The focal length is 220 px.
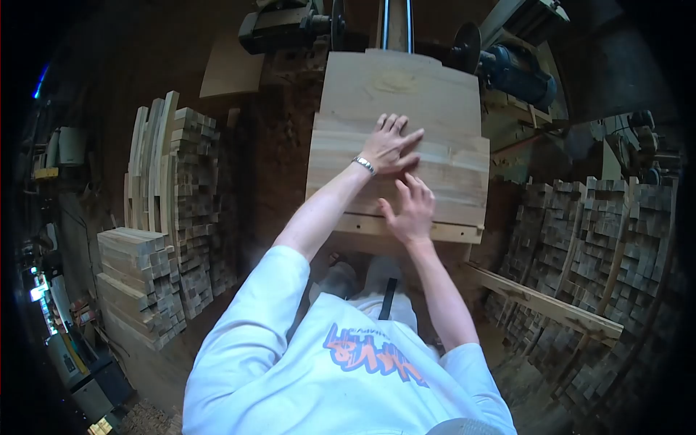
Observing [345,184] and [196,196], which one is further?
[196,196]

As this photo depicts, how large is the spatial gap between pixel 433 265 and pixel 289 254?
0.945 ft

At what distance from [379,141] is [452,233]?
0.281 metres

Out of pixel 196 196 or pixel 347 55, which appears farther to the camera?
pixel 196 196

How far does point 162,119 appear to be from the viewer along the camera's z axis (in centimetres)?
59.9

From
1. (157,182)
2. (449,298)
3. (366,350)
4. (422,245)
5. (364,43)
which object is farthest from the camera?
(364,43)

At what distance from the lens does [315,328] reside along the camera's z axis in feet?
0.887

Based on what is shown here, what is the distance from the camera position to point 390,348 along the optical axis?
0.288 meters

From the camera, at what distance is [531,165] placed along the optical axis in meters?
1.079

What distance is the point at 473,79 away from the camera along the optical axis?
1.604ft

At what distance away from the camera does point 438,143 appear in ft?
1.596

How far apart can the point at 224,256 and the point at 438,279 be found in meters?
1.125

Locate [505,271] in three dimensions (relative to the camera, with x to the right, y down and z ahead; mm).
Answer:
(949, 319, 1119)

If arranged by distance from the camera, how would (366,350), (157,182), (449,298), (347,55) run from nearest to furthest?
(366,350) < (449,298) < (347,55) < (157,182)

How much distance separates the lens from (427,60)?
0.509 metres

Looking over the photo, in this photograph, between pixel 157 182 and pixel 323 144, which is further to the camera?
pixel 157 182

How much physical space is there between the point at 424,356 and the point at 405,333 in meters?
0.078

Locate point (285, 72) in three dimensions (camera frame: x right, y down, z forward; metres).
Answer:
(-0.316, -0.696, 0.844)

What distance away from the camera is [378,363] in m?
0.240

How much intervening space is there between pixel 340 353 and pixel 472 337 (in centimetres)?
25.3

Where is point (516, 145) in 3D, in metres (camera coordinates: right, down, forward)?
(1.197, -0.544, 1.234)

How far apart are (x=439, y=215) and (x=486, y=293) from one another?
105.0cm

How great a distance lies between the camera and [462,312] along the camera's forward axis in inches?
14.10
